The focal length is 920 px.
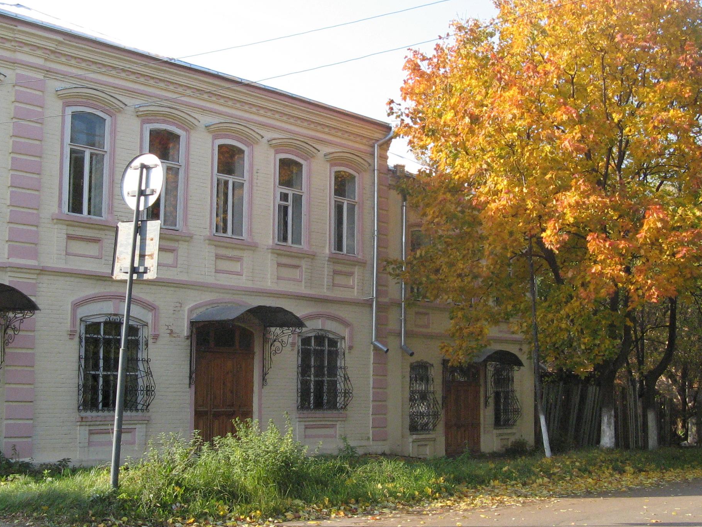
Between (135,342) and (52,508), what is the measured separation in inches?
247

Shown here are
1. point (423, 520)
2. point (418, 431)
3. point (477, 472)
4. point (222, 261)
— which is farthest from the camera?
point (418, 431)

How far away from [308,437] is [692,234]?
877 cm

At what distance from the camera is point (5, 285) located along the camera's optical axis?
13.6 meters

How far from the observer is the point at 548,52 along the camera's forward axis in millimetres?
16273

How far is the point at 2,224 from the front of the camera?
49.1ft

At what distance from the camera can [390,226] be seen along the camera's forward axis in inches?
844

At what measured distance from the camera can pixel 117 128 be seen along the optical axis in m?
16.6

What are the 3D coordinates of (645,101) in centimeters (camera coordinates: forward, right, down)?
(1609, 513, -282)

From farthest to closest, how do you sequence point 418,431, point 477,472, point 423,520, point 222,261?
point 418,431 > point 222,261 > point 477,472 > point 423,520

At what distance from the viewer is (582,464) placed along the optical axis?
1735cm

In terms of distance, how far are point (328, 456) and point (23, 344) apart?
6367 mm

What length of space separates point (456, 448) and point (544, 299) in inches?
213

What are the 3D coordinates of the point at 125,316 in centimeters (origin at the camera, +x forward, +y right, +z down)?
(1114, -271, 64)

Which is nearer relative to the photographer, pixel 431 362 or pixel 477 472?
pixel 477 472

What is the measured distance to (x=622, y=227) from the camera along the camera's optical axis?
15.4 meters

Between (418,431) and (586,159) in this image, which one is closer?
(586,159)

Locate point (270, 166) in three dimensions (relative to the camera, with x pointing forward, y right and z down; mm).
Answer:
(18940, -1638, -1991)

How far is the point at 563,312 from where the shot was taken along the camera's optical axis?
16.9 meters

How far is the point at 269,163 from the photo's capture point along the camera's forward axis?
18.9 meters

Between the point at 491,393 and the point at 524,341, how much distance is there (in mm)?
1828

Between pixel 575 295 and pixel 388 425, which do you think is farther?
pixel 388 425

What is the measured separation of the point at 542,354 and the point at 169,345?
7612mm
